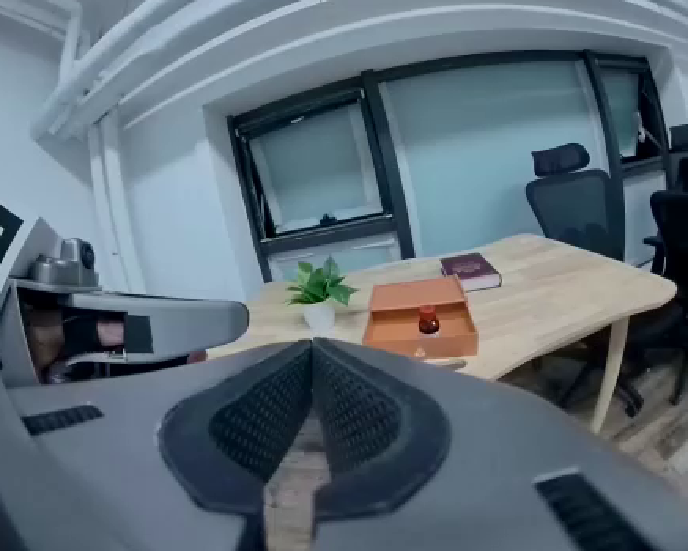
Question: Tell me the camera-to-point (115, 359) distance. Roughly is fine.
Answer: approximately 0.09 m

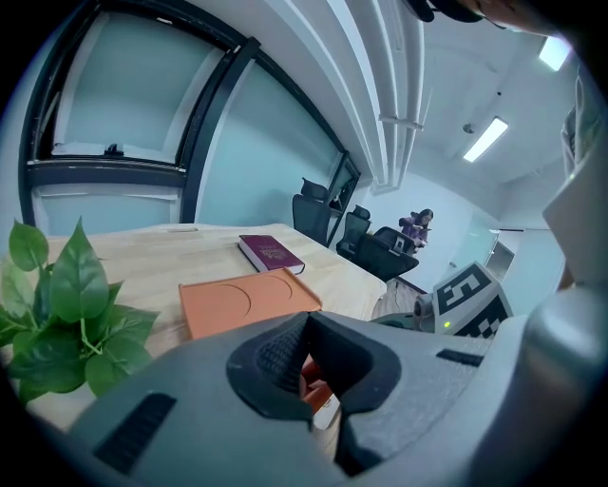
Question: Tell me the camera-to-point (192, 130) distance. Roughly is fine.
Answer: approximately 0.50 m

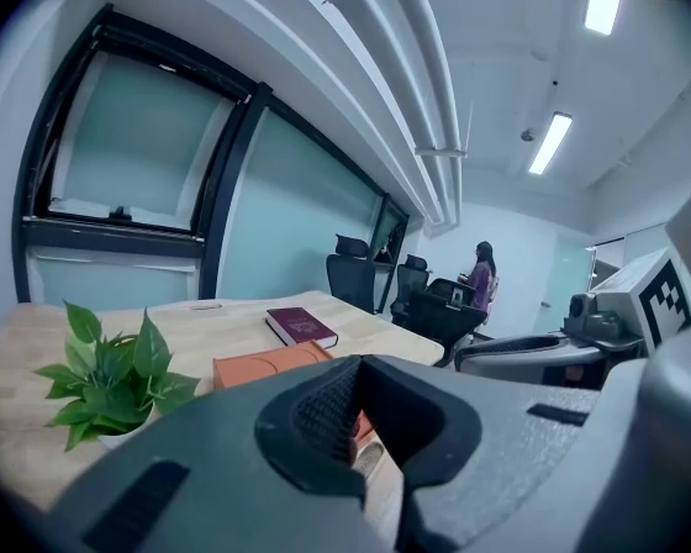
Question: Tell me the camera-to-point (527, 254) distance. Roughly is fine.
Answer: approximately 2.57 m

